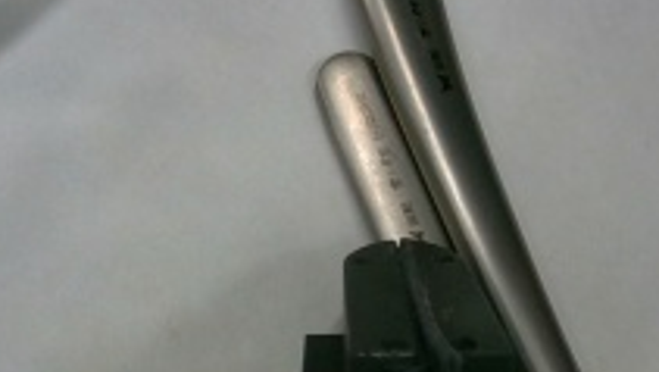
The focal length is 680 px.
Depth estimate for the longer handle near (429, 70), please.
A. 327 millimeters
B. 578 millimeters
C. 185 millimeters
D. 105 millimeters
D.
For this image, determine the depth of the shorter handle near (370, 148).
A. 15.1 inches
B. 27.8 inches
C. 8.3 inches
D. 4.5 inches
D.
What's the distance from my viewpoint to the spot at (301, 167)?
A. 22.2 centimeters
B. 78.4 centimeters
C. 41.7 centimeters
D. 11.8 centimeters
D.
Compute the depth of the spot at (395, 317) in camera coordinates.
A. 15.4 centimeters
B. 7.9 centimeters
B.
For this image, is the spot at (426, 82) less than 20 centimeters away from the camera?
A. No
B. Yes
B.
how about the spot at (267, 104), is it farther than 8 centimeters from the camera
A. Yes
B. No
A.
